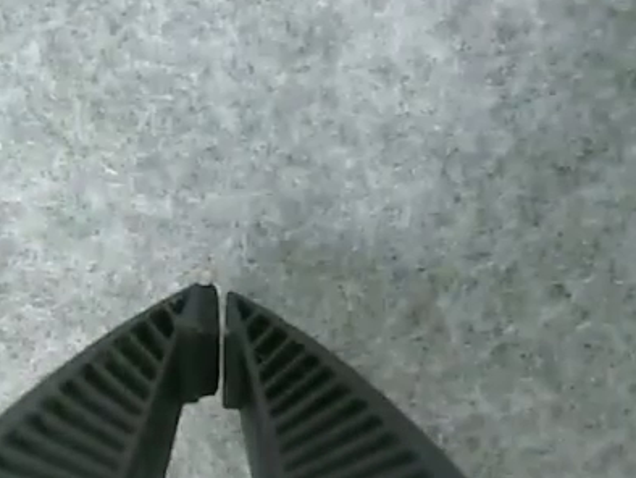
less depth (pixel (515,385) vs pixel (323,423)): pixel (323,423)
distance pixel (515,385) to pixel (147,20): 3.8 inches
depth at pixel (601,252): 5.4 inches
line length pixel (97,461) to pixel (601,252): 3.8 inches
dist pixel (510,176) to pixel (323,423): 2.5 inches
